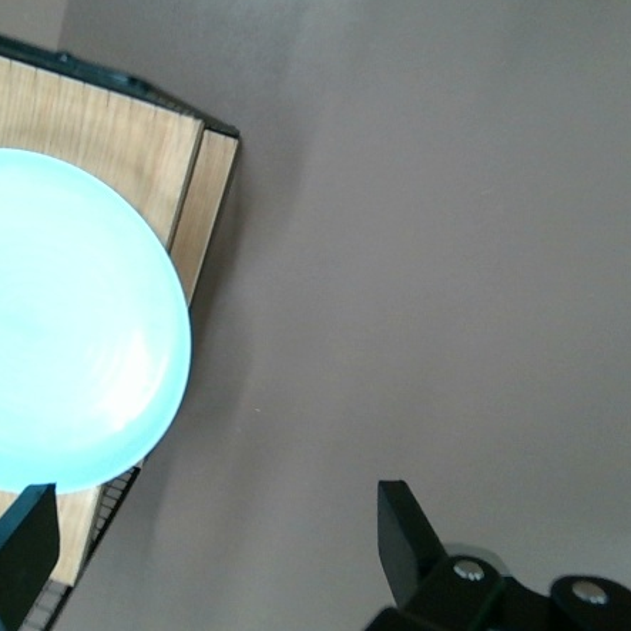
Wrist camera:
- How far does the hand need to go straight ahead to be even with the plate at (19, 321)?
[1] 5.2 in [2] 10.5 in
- 1
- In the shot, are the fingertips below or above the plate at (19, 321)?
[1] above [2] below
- 2
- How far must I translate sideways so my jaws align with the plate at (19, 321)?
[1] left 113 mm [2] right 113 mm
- 1
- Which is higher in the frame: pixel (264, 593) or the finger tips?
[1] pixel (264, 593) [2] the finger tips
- 2
